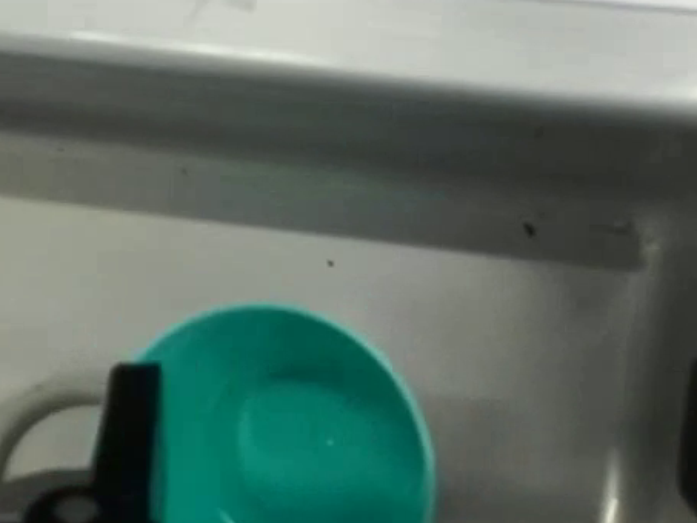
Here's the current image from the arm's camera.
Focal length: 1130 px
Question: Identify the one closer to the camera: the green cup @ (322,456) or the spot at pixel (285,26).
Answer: the spot at pixel (285,26)

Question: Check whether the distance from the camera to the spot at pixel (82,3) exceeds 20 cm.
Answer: no

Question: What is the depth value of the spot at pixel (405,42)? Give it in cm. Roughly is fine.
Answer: 16 cm

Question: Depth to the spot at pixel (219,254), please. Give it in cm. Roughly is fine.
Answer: 22 cm

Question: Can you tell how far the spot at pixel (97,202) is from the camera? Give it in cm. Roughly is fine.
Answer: 22 cm

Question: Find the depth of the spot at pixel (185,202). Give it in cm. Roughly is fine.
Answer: 22 cm

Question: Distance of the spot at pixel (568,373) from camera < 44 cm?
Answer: yes

